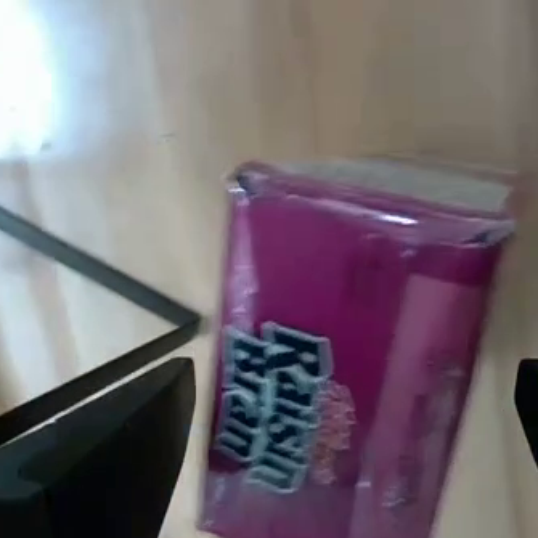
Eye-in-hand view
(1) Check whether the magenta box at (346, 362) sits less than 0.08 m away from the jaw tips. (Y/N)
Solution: Y
